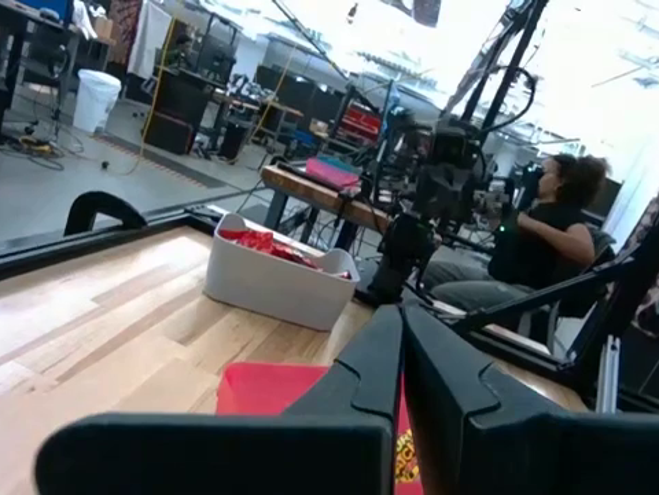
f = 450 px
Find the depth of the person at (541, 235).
70.9 in
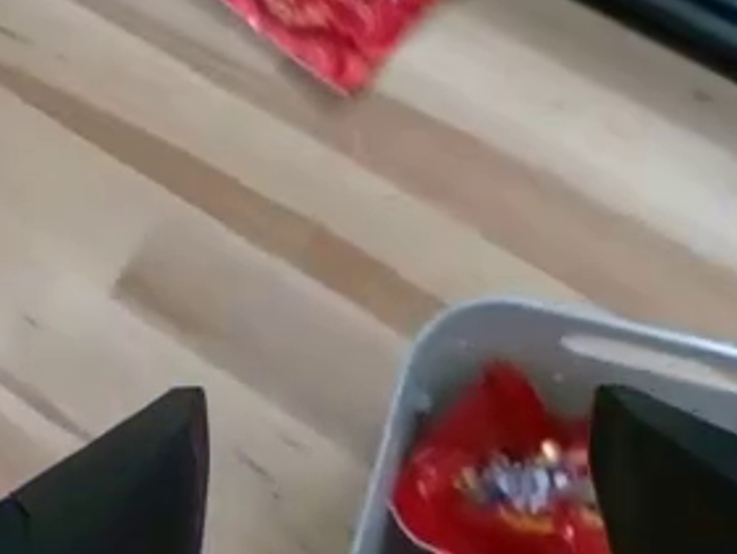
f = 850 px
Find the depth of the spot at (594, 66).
12.4 in
